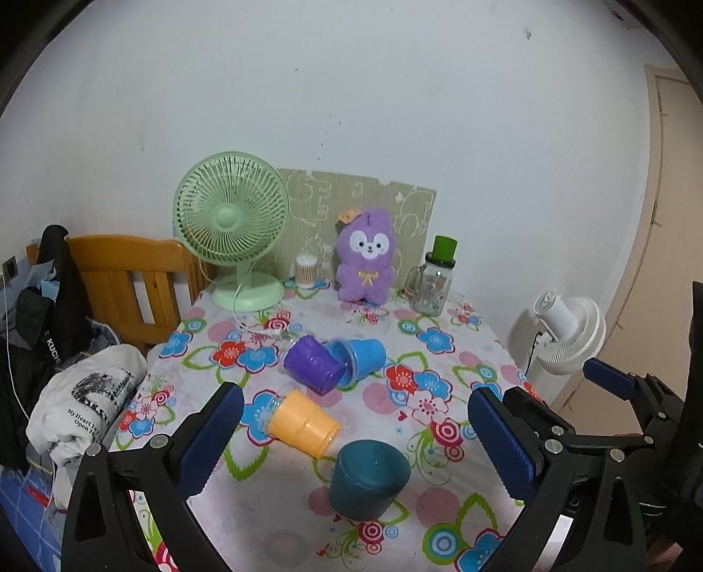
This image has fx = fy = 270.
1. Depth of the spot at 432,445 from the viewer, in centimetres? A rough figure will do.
Depth: 33 cm.
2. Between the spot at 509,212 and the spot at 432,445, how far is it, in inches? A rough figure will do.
It comes to 26 in.
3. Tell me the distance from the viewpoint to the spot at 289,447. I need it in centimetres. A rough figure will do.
About 30 cm from the camera.
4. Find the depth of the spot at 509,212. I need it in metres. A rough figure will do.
I'd estimate 0.66 m.
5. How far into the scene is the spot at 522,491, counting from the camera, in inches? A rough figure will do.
Somewhere near 2 in.
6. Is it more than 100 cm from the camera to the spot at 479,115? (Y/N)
N.
